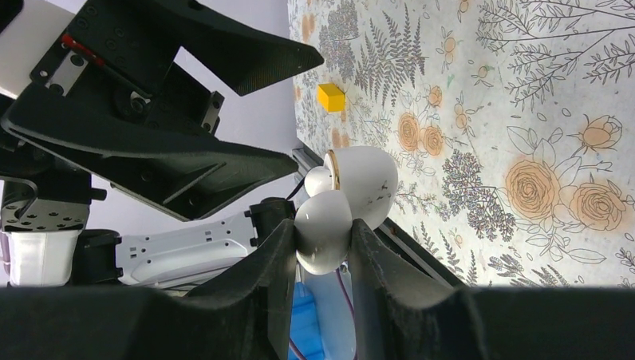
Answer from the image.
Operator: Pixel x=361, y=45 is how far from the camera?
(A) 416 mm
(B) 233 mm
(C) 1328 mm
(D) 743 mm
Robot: (A) 416 mm
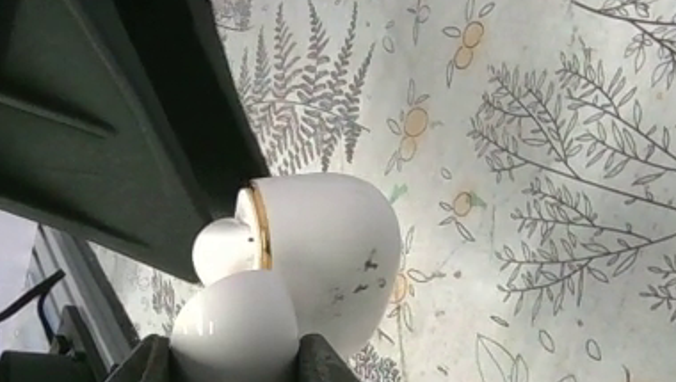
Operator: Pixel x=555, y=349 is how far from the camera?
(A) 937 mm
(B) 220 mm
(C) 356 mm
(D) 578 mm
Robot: (B) 220 mm
